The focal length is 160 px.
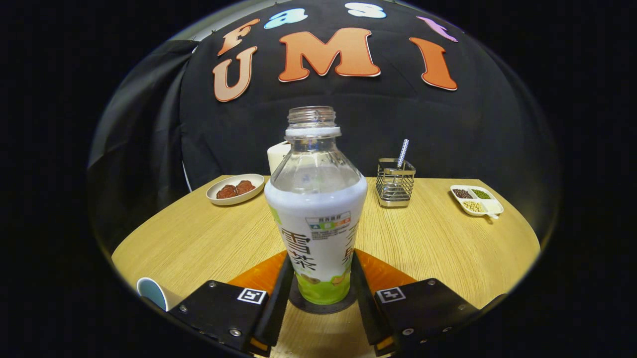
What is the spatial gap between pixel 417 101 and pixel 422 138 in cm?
14.1

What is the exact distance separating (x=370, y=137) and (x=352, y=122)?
80mm

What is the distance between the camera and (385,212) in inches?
12.73

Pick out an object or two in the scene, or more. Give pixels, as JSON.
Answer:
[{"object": "coaster", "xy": [320, 308]}]

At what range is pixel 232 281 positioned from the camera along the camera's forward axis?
3.09 inches

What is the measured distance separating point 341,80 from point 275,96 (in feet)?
0.82

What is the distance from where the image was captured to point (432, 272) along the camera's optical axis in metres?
0.15

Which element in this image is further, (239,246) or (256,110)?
(256,110)

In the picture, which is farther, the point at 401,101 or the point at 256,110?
the point at 256,110

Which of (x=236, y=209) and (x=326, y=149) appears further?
(x=236, y=209)

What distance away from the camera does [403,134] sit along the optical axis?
0.45 m

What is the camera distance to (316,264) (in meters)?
0.09

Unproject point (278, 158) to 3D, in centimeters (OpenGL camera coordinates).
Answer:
(-7.8, 5.5, -27.8)

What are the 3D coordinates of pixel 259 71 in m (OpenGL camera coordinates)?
(-0.256, 0.527, -0.464)

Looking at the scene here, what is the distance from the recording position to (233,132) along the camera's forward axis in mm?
631

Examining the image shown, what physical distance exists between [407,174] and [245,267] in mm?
344

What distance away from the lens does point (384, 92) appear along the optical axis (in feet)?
1.32

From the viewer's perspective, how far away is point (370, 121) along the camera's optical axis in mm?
458
